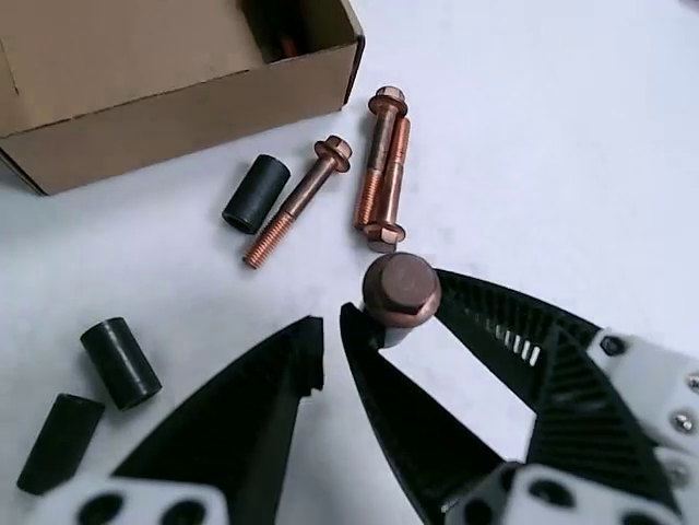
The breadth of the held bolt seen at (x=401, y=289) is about 0.02 m.
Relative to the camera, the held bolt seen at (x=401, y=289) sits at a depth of 0.12 m.
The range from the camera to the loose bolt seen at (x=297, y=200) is 0.23 m.
